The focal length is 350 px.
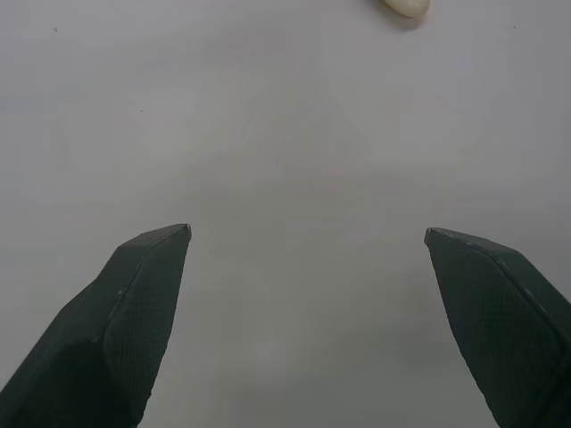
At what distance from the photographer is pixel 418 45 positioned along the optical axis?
0.135m

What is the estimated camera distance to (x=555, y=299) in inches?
2.44

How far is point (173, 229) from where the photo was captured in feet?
0.301

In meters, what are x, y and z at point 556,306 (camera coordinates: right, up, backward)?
(0.047, -0.016, -0.061)

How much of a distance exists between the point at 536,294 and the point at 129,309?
0.074m

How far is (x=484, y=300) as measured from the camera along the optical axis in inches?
2.85

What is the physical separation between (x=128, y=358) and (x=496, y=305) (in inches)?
2.79

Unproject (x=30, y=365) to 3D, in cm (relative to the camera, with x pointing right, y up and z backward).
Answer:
(-3.9, -2.3, -5.3)

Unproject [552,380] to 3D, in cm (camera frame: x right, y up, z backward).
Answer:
(4.4, -2.7, -5.7)

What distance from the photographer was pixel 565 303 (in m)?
0.061

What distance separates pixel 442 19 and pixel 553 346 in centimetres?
12.5

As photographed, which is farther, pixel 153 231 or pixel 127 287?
pixel 153 231

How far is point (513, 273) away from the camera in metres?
0.068

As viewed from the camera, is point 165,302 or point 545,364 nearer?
point 545,364

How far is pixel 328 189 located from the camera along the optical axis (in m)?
0.132

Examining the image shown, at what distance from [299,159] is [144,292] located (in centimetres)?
8.4

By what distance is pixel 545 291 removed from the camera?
2.50 inches

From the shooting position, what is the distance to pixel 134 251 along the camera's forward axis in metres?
0.073

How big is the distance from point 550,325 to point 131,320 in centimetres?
7.3
